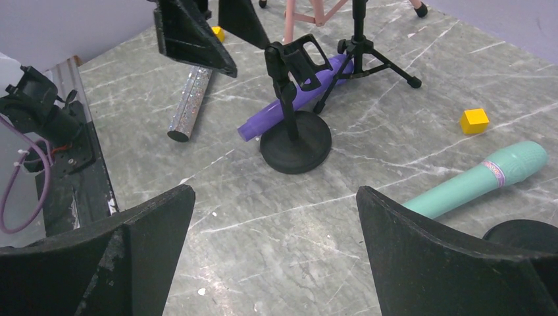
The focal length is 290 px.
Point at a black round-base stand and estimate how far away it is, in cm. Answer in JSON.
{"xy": [293, 157], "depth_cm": 43.6}
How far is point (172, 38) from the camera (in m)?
0.29
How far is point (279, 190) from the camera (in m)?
0.43
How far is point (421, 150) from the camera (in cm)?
41.8
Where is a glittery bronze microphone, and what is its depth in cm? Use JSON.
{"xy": [181, 128], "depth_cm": 49.2}
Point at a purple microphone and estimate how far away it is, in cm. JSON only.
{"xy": [268, 116], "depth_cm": 44.3}
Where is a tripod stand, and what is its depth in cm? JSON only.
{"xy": [357, 46], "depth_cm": 43.8}
